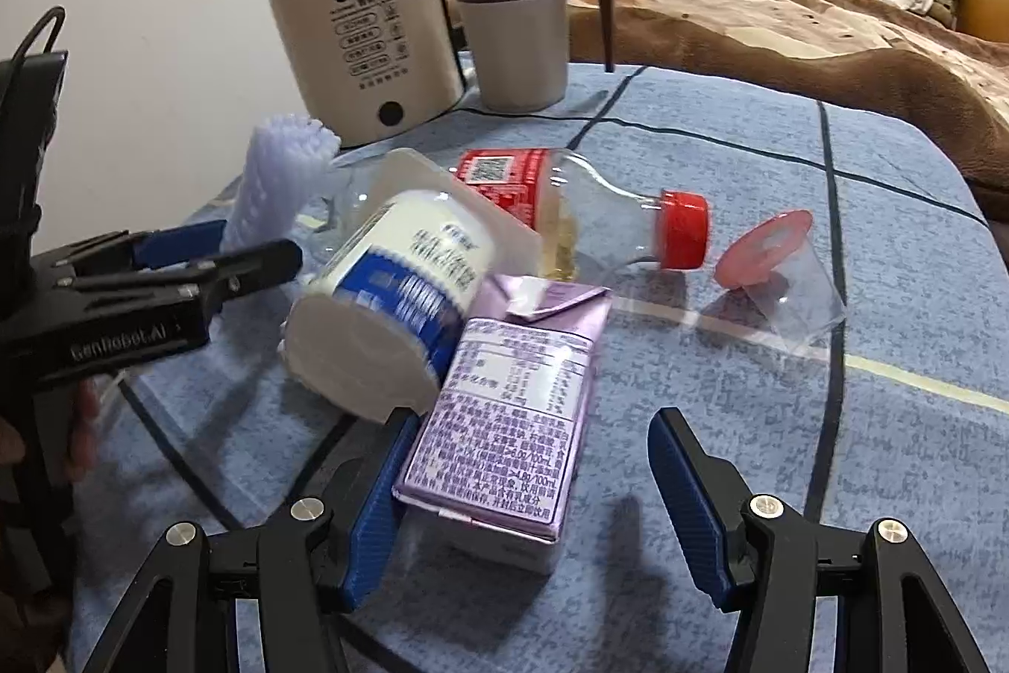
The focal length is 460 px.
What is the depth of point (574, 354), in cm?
11.0
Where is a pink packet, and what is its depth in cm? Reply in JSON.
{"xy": [491, 459], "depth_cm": 9.3}
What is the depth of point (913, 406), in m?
0.125
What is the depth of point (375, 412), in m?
0.125
